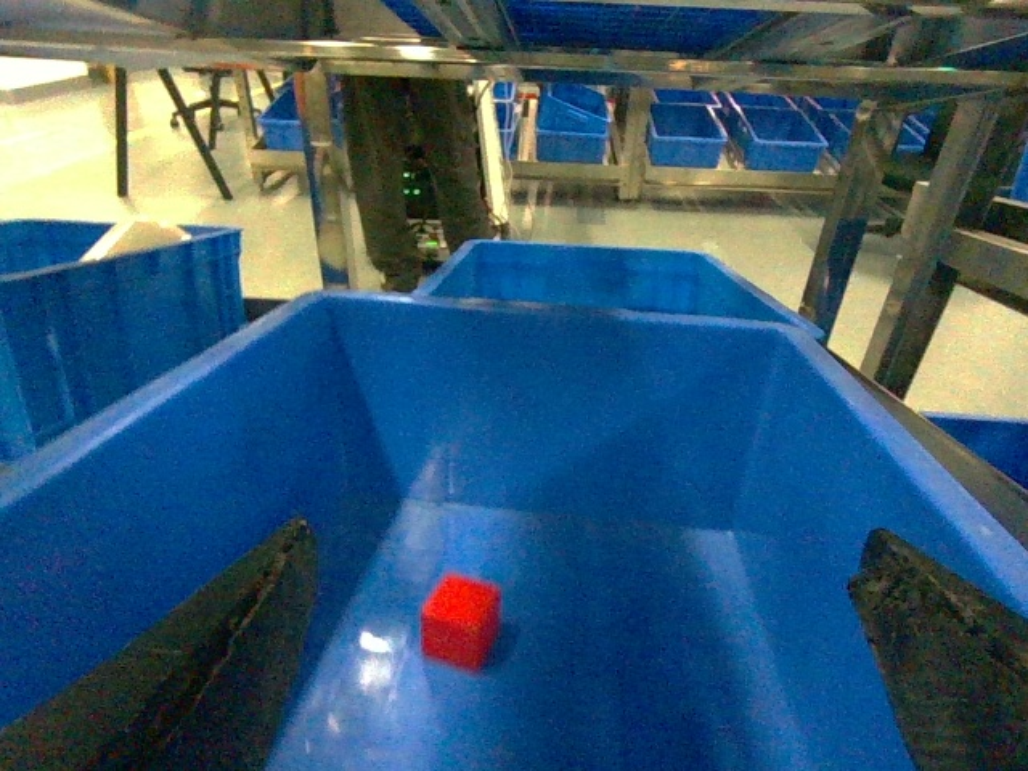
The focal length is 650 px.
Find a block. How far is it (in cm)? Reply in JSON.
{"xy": [461, 620], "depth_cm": 36.6}
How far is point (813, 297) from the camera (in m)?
0.88
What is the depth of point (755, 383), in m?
0.46
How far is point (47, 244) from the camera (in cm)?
86.9
